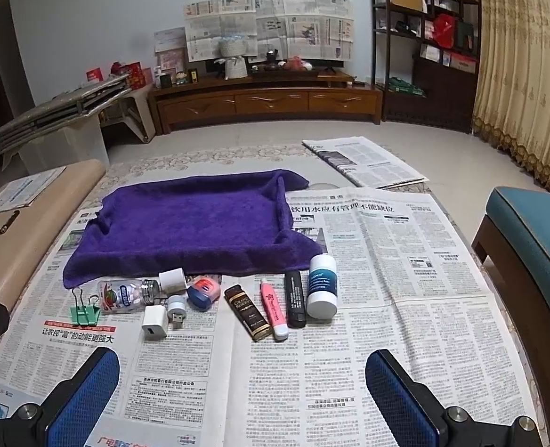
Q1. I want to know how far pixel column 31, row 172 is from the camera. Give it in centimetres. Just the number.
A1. 141.7

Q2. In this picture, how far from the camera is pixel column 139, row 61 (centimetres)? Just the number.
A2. 214.1

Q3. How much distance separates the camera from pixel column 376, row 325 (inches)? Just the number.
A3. 12.5

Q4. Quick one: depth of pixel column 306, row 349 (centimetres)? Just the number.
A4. 29.4

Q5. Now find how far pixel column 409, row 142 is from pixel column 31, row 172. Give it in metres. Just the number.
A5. 2.677

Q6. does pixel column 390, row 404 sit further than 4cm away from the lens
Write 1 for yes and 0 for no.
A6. 1

